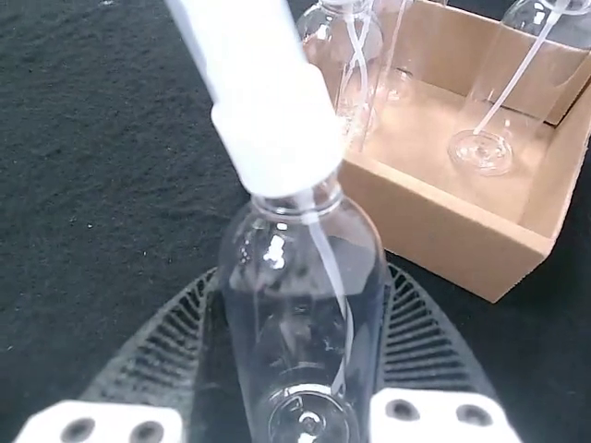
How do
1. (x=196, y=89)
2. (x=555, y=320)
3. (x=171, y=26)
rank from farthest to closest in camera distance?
(x=171, y=26) → (x=196, y=89) → (x=555, y=320)

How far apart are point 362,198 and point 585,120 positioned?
121 millimetres

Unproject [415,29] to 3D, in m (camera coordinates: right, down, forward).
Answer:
(0.074, -0.110, 0.247)

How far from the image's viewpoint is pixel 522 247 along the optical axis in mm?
166

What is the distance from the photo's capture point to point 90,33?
1.058 feet

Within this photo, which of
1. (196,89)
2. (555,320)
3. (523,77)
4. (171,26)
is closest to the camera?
(555,320)

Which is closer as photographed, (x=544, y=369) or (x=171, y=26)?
(x=544, y=369)

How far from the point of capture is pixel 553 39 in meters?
0.194

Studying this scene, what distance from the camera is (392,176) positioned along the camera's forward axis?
0.610 ft

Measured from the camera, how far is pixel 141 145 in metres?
0.256

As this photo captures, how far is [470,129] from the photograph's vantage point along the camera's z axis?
10.08 inches

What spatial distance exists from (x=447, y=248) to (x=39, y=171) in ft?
0.745

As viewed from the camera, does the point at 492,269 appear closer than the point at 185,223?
Yes

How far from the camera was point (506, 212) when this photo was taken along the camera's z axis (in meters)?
0.223

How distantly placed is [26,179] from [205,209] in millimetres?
107

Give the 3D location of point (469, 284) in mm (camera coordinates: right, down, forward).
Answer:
(84, 32, 197)

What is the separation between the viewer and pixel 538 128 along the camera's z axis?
0.833 feet

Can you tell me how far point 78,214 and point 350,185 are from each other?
0.146m

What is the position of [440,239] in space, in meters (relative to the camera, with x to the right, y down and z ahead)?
(0.069, 0.010, 0.191)

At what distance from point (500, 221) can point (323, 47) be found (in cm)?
10.2

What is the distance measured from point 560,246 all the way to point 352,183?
11.4 cm

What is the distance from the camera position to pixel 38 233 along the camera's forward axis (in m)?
0.220

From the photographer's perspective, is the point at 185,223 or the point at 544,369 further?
the point at 185,223
